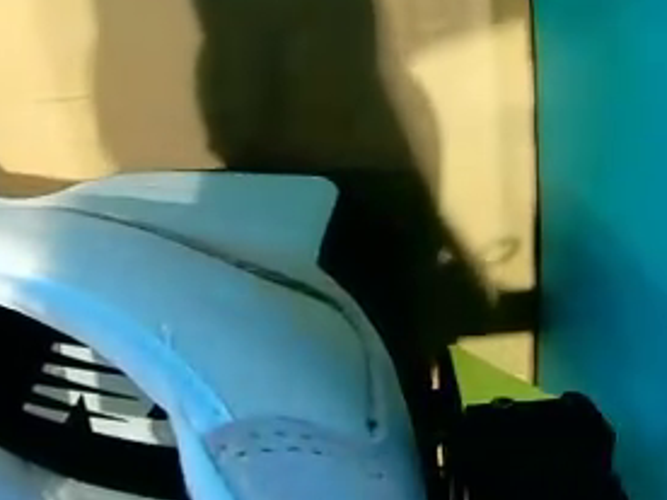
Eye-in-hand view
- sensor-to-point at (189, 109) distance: 16 cm
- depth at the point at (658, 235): 9 cm
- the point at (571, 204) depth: 13 cm
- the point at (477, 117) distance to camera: 15 cm
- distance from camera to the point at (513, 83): 15 cm
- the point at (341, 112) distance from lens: 15 cm
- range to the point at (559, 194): 14 cm
